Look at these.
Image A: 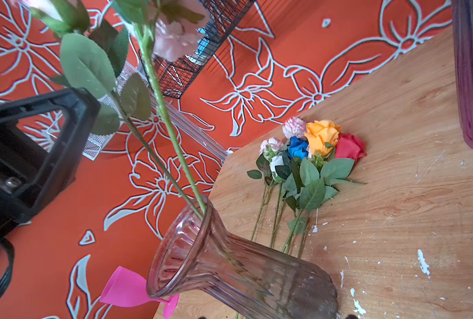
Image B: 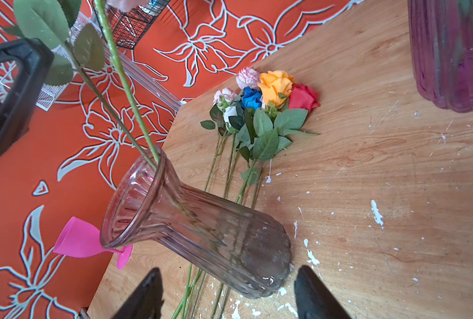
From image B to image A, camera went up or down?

Up.

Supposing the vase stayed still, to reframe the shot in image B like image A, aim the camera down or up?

Up.

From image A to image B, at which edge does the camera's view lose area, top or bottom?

Top.

